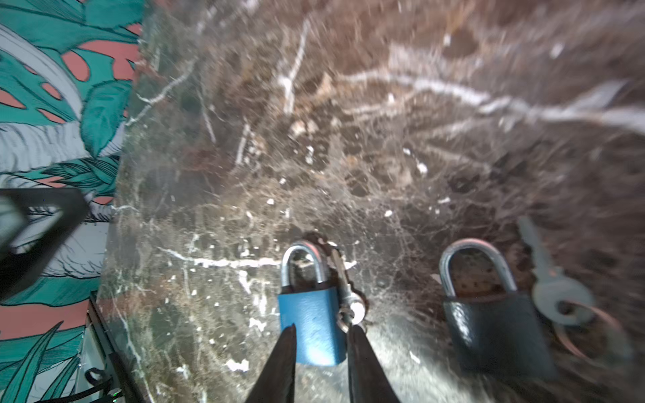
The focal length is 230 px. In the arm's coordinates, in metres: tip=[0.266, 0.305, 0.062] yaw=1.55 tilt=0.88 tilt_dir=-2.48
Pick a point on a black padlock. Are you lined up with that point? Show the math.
Black padlock: pixel (496, 328)
Going straight down, the gripper lands at: (367, 312)
Gap right in the picture ≈ 0.061 m
Gap up in the picture ≈ 0.004 m
Picture right, in the arm's axes = (cos(yaw), sin(yaw)) = (cos(1.55), sin(1.55)) = (0.021, 1.000)
Picture up, in the arm's axes = (-sin(yaw), cos(yaw)) = (-1.000, 0.021)
Move = gap right × picture right + gap up × picture up = 0.061 × (0.021, 1.000) + 0.004 × (-1.000, 0.021) = (-0.003, 0.061) m
Target = tip + move = (0.266, 0.305) + (-0.003, 0.061) = (0.263, 0.366) m
Length of the move = √((-0.003)² + 0.061²) = 0.061 m
Lined up (within 0.02 m)? 0.061 ≥ 0.02, so no
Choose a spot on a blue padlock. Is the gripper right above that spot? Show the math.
Blue padlock: pixel (313, 324)
Going straight down, the gripper lands at: (367, 312)
Gap right in the picture ≈ -0.028 m
Gap up in the picture ≈ -0.008 m
Picture right, in the arm's axes = (cos(yaw), sin(yaw)) = (cos(1.55), sin(1.55)) = (0.021, 1.000)
Picture up, in the arm's axes = (-sin(yaw), cos(yaw)) = (-1.000, 0.021)
Move = gap right × picture right + gap up × picture up = -0.028 × (0.021, 1.000) + (-0.008) × (-1.000, 0.021) = (0.007, -0.028) m
Target = tip + move = (0.266, 0.305) + (0.007, -0.028) = (0.273, 0.277) m
Length of the move = √(0.007² + (-0.028)²) = 0.029 m
Lined up (within 0.02 m)? 0.029 ≥ 0.02, so no
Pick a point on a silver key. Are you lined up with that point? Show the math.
Silver key: pixel (343, 286)
Going straight down, the gripper lands at: (367, 312)
Gap right in the picture ≈ -0.015 m
Gap up in the picture ≈ 0.013 m
Picture right, in the arm's axes = (cos(yaw), sin(yaw)) = (cos(1.55), sin(1.55)) = (0.021, 1.000)
Picture up, in the arm's axes = (-sin(yaw), cos(yaw)) = (-1.000, 0.021)
Move = gap right × picture right + gap up × picture up = -0.015 × (0.021, 1.000) + 0.013 × (-1.000, 0.021) = (-0.013, -0.015) m
Target = tip + move = (0.266, 0.305) + (-0.013, -0.015) = (0.253, 0.290) m
Length of the move = √((-0.013)² + (-0.015)²) = 0.01985 m
Lined up (within 0.02 m)? 0.01985 < 0.02, so yes
